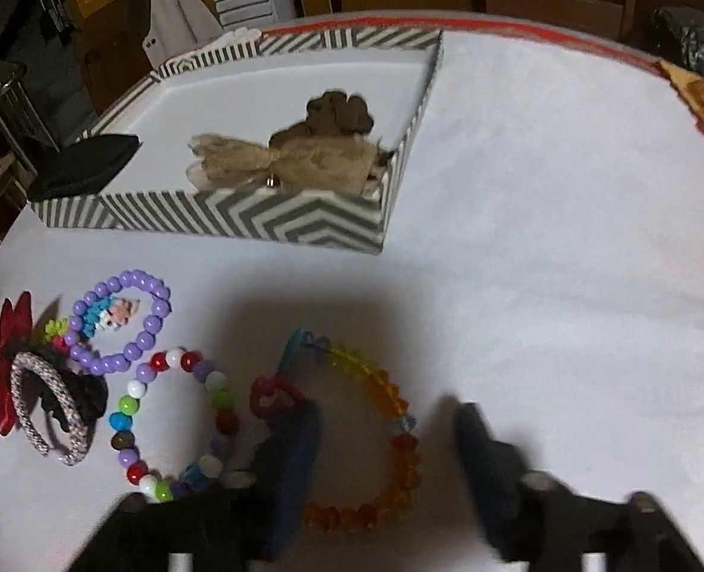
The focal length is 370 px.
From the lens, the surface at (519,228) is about 17 centimetres away.
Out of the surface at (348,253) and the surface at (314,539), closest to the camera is the surface at (314,539).
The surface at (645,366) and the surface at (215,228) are 22 centimetres apart.
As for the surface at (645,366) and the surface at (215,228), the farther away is the surface at (215,228).
